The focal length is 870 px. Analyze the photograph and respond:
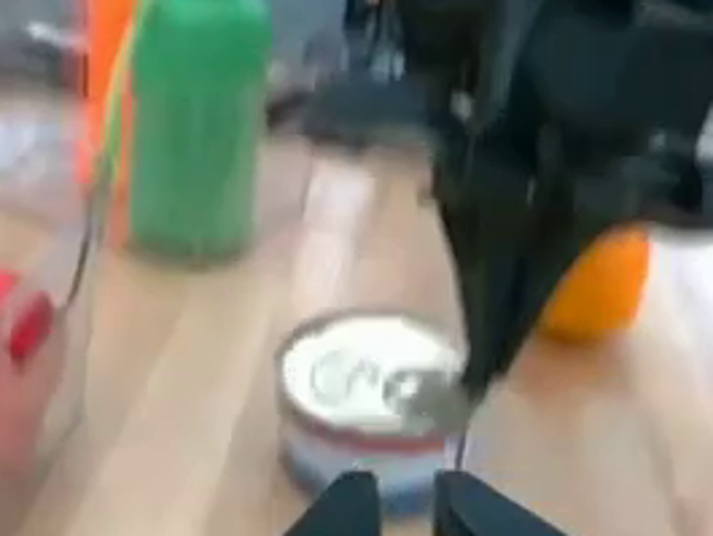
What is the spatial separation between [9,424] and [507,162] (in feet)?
0.62

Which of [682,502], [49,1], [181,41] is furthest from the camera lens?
[49,1]

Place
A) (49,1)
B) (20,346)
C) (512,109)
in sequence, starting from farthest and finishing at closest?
(49,1)
(512,109)
(20,346)

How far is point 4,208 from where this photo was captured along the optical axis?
514 mm

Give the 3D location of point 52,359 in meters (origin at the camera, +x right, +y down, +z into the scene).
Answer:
(-0.106, 0.032, 0.299)

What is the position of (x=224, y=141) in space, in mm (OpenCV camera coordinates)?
(-70, -66, 466)

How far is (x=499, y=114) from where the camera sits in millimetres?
315

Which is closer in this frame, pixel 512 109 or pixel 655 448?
pixel 512 109

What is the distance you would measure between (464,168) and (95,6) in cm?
28.3

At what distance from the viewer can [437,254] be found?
55.0cm

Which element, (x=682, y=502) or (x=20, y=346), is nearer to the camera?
(x=20, y=346)

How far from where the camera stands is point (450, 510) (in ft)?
0.31

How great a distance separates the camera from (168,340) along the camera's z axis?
0.42 m

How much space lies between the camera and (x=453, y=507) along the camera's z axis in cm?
9.3

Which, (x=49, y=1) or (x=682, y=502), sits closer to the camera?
(x=682, y=502)

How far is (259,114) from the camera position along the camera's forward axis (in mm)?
478

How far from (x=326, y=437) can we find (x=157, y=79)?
218mm

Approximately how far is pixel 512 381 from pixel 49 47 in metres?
0.32

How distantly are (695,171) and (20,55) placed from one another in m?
0.37

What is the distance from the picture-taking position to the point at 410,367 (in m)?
0.35

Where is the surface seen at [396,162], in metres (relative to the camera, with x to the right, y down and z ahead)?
(0.030, -0.078, 0.677)

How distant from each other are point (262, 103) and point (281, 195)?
3.19 inches

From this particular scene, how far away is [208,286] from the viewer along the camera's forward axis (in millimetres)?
473
